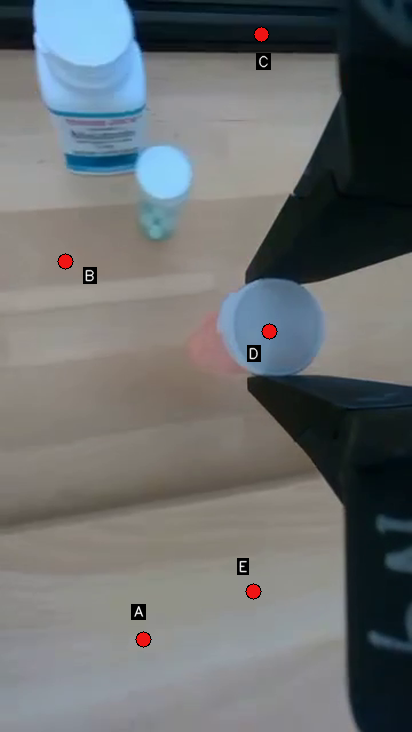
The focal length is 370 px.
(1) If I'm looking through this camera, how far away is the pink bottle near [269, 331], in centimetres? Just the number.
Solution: 9.8
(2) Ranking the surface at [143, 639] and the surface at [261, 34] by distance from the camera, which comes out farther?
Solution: surface at [261, 34]
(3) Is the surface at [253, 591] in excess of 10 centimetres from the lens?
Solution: Yes.
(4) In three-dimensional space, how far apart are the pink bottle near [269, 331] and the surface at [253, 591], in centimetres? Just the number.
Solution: 16.1
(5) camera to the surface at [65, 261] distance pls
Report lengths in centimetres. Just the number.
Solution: 22.7
